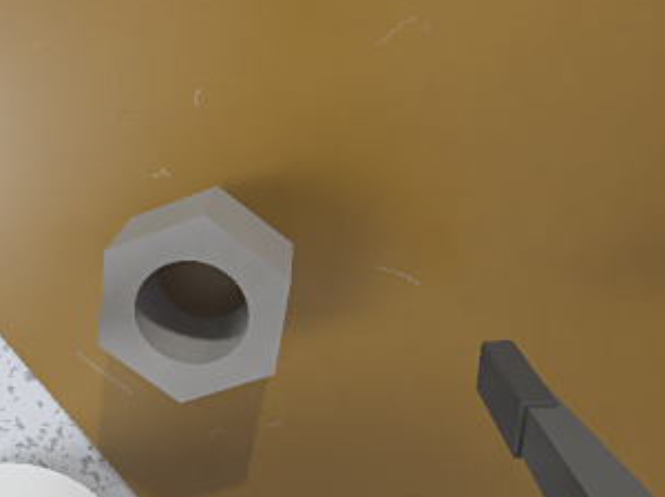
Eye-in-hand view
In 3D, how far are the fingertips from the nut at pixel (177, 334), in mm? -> Right now, the nut at pixel (177, 334) is 23 millimetres from the gripper tips.
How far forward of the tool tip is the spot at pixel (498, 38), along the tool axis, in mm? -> In the pointing direction, the distance still to close between the jaws and the spot at pixel (498, 38) is 27 millimetres.
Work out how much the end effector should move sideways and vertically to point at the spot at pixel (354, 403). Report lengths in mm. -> To center the spot at pixel (354, 403) on the tool axis, the gripper moves 33 millimetres right and 29 millimetres down.
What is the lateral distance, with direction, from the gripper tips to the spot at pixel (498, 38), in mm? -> The sideways correction needed to align the end effector with the spot at pixel (498, 38) is 59 millimetres right.
